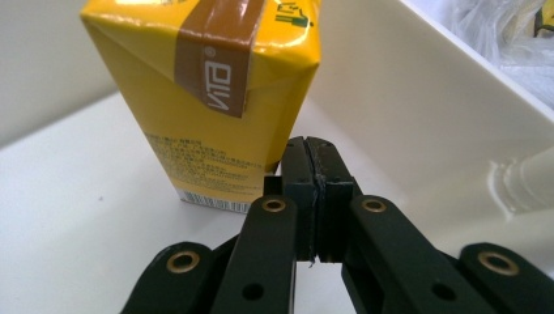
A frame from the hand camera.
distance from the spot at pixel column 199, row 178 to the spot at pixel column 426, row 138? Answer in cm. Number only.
10.0

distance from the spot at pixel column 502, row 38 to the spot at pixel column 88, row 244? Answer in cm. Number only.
28.7

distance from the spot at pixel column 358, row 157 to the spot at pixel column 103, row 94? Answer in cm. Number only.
15.0

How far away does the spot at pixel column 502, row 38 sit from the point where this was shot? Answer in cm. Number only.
20.0

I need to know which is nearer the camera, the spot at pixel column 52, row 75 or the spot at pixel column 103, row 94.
spot at pixel column 52, row 75

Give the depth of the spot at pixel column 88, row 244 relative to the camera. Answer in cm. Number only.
13.3

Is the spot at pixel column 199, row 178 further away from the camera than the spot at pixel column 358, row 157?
No.

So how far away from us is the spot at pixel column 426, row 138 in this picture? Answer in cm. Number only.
12.5

